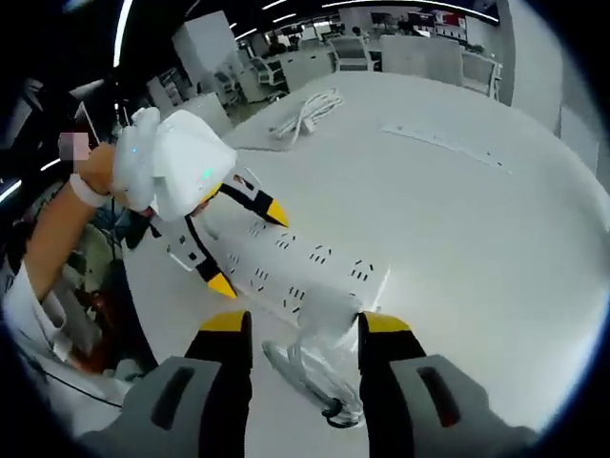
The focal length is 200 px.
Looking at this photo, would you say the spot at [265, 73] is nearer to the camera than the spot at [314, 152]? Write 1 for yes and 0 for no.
0
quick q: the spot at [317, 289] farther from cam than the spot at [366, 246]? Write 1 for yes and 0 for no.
0
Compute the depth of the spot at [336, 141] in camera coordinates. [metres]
0.359 m
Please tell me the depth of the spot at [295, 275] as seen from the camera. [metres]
0.192 m
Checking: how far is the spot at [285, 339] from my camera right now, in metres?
0.182 m
